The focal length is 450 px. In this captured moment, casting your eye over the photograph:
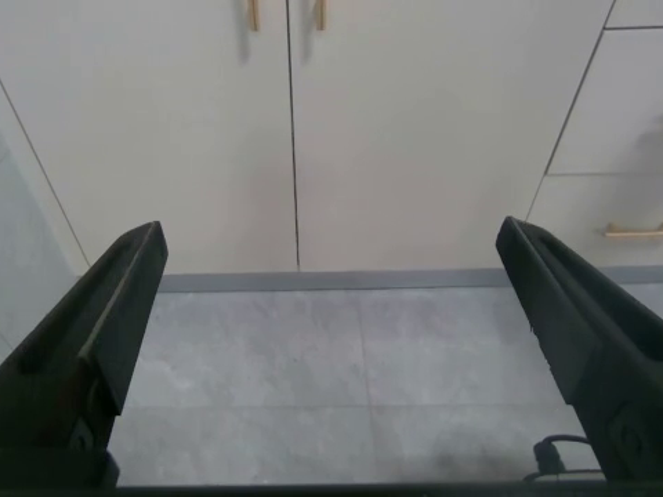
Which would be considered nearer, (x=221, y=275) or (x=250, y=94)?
(x=250, y=94)

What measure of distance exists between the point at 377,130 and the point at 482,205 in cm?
25.8

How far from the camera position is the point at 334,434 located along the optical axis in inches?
32.28

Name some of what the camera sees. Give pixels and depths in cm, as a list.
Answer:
- cabinet doors (303, 138): 71.7 cm

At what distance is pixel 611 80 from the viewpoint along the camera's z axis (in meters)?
0.69

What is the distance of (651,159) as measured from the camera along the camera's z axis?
2.636ft

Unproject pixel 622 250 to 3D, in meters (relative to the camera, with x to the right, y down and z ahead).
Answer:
(0.590, 0.005, 0.963)

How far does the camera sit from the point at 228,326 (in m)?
0.96

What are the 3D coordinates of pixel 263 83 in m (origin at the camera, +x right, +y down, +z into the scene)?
(-0.100, -0.237, 0.648)

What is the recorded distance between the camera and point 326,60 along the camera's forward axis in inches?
24.95

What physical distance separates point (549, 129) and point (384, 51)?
0.30 metres

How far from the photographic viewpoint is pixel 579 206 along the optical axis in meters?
0.86

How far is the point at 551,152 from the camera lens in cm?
77.0

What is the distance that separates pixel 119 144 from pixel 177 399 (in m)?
0.48

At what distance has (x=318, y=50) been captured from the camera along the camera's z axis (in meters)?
0.62

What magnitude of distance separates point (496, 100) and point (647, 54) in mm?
208

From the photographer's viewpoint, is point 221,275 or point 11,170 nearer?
point 11,170

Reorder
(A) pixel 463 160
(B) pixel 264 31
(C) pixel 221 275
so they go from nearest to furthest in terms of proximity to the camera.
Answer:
1. (B) pixel 264 31
2. (A) pixel 463 160
3. (C) pixel 221 275
